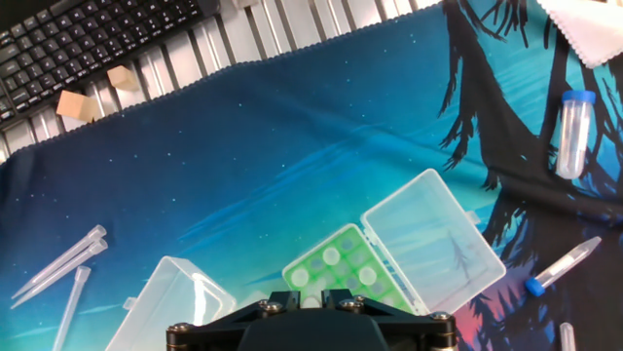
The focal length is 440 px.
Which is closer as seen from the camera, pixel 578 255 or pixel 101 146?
pixel 578 255

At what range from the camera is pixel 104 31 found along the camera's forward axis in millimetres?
558

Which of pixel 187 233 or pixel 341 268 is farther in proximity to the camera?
pixel 187 233

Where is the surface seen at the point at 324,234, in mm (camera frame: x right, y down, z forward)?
(12, 66, 557)

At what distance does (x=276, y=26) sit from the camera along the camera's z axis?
0.570 meters

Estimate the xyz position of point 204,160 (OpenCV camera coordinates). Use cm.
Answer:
(-14.2, -2.8, 56.7)

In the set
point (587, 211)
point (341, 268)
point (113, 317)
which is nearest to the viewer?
point (341, 268)

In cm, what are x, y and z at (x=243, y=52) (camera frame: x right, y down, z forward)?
(-9.3, -16.8, 57.1)

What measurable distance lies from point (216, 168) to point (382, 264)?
0.260 metres

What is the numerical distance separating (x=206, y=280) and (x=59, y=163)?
0.247 metres

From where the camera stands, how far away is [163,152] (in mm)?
570

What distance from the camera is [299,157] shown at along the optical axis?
0.561m

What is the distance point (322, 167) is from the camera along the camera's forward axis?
22.02 inches

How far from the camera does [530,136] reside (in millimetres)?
548

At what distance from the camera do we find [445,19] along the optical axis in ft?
1.827

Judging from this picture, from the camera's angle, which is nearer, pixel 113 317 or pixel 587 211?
pixel 587 211

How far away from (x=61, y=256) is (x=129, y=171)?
141 millimetres

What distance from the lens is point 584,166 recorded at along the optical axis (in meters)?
0.544

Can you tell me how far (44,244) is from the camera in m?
0.573

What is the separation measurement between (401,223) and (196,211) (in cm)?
26.2

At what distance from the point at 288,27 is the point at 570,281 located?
0.473 m

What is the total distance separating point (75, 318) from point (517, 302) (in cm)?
55.8

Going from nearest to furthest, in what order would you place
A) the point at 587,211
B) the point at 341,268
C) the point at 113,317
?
the point at 341,268
the point at 587,211
the point at 113,317
